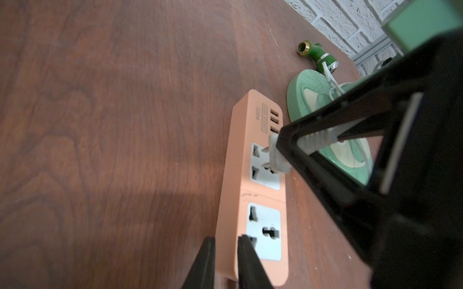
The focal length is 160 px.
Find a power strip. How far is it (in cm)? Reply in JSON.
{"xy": [233, 155], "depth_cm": 14.4}
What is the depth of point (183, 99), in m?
0.15
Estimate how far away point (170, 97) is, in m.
0.14
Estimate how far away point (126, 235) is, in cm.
9.8
